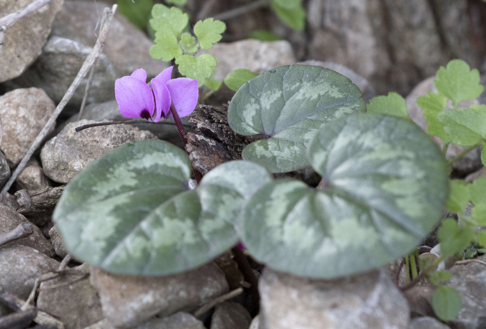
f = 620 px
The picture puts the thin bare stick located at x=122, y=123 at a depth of 7.4 inches.
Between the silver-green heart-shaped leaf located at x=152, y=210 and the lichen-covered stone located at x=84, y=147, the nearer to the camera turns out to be the silver-green heart-shaped leaf.
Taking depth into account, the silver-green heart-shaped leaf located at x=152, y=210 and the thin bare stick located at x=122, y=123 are 1.9 inches apart.
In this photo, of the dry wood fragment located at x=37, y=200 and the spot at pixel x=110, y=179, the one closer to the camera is the spot at pixel x=110, y=179.
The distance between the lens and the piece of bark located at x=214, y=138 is 7.4 inches.
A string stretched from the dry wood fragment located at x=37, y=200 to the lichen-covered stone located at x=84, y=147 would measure 0.8 inches.
